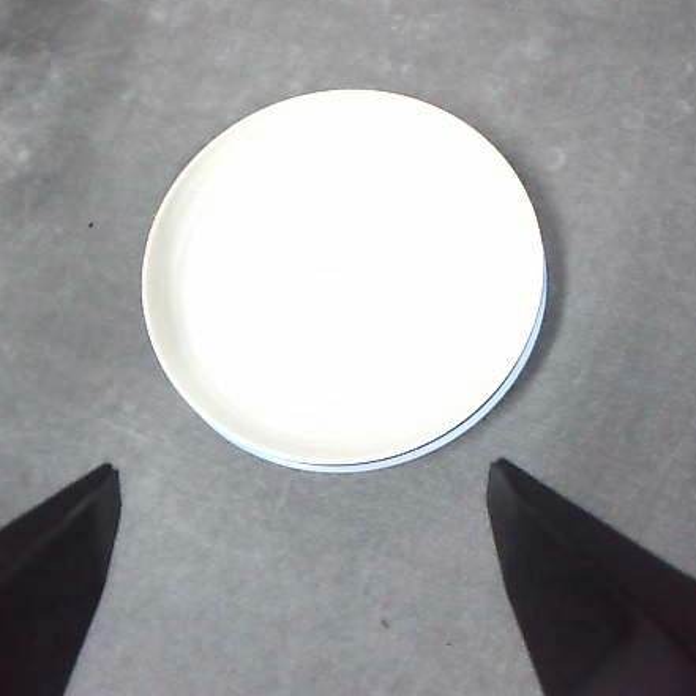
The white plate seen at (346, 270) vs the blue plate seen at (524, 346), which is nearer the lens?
The blue plate
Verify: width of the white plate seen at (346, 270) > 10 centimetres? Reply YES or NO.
YES
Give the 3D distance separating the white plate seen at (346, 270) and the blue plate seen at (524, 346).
0.106 metres
